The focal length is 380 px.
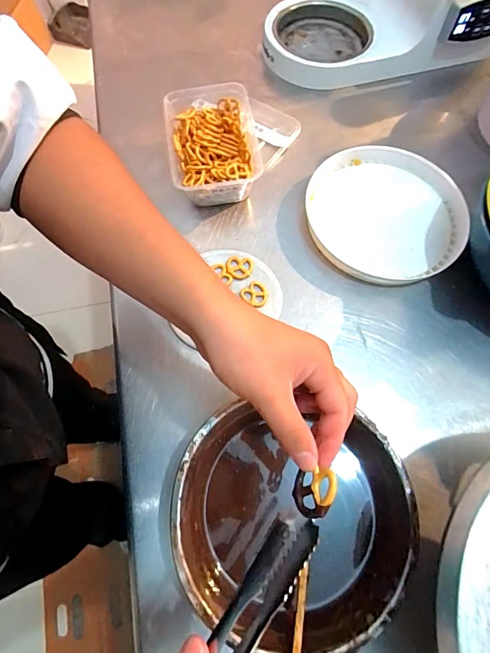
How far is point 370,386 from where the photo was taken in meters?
0.43

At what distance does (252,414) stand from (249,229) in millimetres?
250

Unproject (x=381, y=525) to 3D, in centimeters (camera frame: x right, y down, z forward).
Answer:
(12.6, 18.3, 35.8)

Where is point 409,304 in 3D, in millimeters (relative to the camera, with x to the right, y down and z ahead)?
(202, -28, 462)

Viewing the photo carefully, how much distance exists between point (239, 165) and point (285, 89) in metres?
0.23

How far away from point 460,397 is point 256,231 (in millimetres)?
315

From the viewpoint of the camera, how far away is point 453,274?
18.30 inches

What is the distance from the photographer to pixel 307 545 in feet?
0.77

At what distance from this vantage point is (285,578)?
0.23 metres

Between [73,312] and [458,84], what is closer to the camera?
[458,84]

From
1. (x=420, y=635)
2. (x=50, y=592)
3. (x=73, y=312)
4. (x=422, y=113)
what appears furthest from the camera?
(x=73, y=312)

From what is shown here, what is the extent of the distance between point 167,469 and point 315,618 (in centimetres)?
18.6

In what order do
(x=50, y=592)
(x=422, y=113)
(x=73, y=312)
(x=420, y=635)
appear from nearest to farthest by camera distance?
(x=420, y=635)
(x=422, y=113)
(x=50, y=592)
(x=73, y=312)

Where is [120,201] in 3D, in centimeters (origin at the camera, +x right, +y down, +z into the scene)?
(-8.2, -8.2, 24.3)

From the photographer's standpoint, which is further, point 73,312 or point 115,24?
point 73,312

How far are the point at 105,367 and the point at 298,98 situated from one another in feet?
3.28

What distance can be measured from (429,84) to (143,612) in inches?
32.41

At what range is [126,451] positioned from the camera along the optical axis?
0.41 meters

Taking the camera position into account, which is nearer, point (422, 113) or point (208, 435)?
point (208, 435)

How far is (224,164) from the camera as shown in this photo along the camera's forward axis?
0.49m

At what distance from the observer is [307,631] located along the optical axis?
313mm

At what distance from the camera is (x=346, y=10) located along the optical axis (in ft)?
2.04

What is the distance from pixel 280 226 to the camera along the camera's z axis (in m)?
0.50
